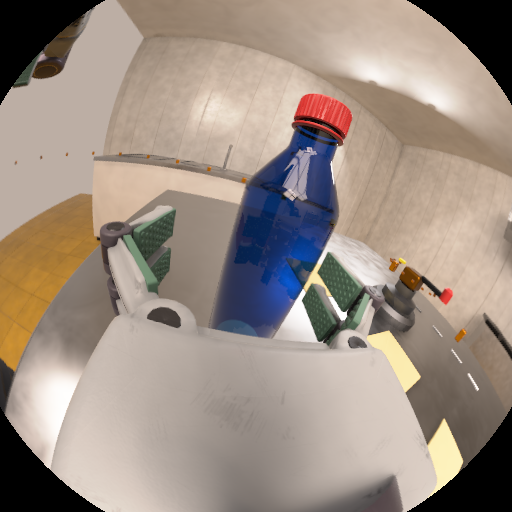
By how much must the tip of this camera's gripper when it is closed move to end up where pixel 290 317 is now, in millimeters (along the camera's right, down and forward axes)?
(54, 81, 106)

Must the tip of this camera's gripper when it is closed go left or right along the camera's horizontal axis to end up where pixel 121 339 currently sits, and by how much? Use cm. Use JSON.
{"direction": "left", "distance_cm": 1.9}

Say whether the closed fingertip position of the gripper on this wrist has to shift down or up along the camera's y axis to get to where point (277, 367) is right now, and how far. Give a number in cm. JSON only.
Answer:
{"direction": "down", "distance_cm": 1.9}

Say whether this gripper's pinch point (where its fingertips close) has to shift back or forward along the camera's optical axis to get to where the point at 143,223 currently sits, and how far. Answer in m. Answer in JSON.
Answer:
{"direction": "back", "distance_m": 0.053}

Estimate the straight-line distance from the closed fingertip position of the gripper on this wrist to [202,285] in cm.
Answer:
13.1

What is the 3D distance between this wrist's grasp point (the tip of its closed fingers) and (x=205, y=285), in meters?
0.13

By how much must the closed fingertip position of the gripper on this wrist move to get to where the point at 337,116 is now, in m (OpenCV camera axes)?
(0.053, -0.083, -0.056)

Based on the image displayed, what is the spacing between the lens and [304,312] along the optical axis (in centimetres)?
25.2

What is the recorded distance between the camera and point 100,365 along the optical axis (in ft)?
0.06

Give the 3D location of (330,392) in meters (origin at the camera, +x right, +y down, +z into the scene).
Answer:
(0.016, 0.029, 0.028)

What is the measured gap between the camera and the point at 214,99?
1788mm

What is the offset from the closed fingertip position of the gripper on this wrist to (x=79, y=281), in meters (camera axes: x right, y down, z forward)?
(-0.219, 0.029, 0.019)

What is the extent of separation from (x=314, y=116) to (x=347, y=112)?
2.3 cm

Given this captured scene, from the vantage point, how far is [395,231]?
2811 mm

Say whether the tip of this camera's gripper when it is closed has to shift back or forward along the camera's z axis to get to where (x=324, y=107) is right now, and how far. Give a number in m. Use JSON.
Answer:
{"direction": "back", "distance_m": 0.058}

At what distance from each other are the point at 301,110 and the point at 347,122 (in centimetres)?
2.9

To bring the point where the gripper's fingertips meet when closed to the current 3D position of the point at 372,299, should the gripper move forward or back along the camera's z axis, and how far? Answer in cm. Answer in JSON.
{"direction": "back", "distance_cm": 4.8}

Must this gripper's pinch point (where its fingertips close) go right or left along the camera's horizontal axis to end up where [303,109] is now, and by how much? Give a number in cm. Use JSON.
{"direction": "right", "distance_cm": 3.5}

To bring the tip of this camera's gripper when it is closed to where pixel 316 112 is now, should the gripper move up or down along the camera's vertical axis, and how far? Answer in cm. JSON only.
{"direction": "up", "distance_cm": 8.4}
